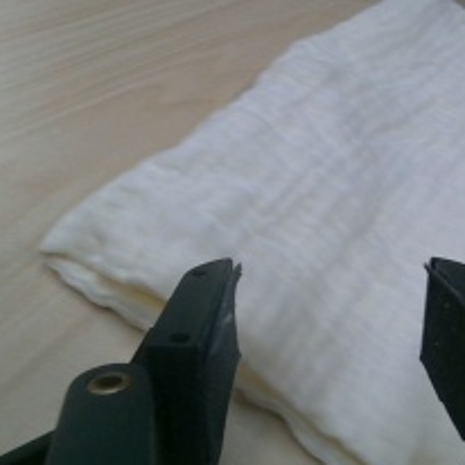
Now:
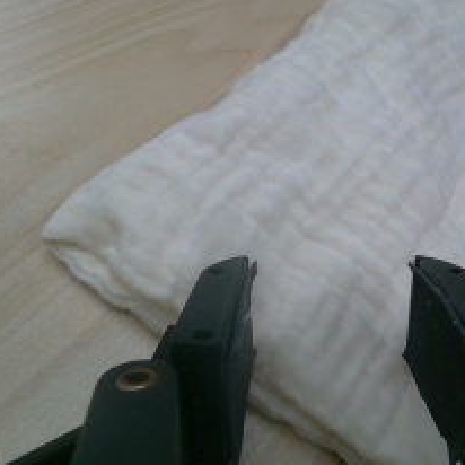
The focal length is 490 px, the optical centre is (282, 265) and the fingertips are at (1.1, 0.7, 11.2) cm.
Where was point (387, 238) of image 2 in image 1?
[320, 242]
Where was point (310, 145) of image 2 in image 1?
[259, 167]
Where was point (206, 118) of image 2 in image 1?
[172, 151]
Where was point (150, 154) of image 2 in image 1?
[126, 180]
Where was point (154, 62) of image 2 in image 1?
[131, 111]
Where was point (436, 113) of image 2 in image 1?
[365, 147]
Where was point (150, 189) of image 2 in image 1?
[128, 210]
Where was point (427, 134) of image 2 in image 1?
[356, 163]
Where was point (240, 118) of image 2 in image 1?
[199, 149]
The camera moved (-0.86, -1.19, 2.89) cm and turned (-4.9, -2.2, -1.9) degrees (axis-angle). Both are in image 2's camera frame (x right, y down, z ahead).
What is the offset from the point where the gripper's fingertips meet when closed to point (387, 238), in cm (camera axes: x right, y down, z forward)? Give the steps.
Same point in image 1: (320, 242)
Lens distortion: small
Without the rotation = (320, 242) rotated by (4.9, 2.2, 1.9) degrees = (341, 201)
Shift in x = 341 - 387 = -46 px
Pixels from centre = 341 - 282 = 59 px
Depth = (focal length * move right - pixels from centre * move ahead) / shift = (490 * (-0.86) - 59 * 2.89) / (-46) = (-421.4 - 170.51) / (-46) = -591.91 / (-46) = 12.9 cm
Right of the camera = (x - centre x) * depth / focal length = (387 - 282) * 12.9 / 490 = 2.8 cm
Down from the camera = (y - centre y) * depth / focal length = (238 - 265) * 12.9 / 490 = -0.7 cm
From the fingertips = (right, down, depth) - fingertips = (2.8, -0.7, 12.9) - (1.1, 0.7, 11.2) = (1.7, -1.4, 1.7) cm
If I closed now, would that point be between the fingertips? no
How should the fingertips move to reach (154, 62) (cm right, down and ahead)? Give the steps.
Same point in image 1: (131, 111)
Lens distortion: small
Without the rotation = (131, 111) rotated by (4.9, 2.2, 1.9) degrees = (153, 61)
Shift in x = 153 - 154 = -1 px, too small to triangulate
Depth: about 16.3 cm
Right of the camera = (x - centre x) * depth / focal length = (154 - 282) * 16.3 / 490 = -4.3 cm
Down from the camera = (y - centre y) * depth / focal length = (62 - 265) * 16.3 / 490 = -6.8 cm
From the fingertips = (right, down, depth) - fingertips = (-4.3, -6.8, 16.3) - (1.1, 0.7, 11.2) = (-5.4, -7.5, 5.1) cm
If I closed now, would that point be between the fingertips? no
